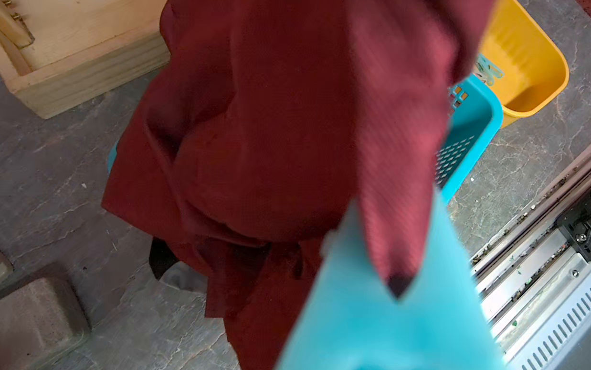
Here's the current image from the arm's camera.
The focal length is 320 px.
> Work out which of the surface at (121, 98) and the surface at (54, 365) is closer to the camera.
The surface at (54, 365).
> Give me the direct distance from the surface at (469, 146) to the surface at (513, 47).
0.281 m.
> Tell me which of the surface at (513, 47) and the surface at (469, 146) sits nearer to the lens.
The surface at (469, 146).
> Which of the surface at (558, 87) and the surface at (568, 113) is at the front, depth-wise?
The surface at (558, 87).
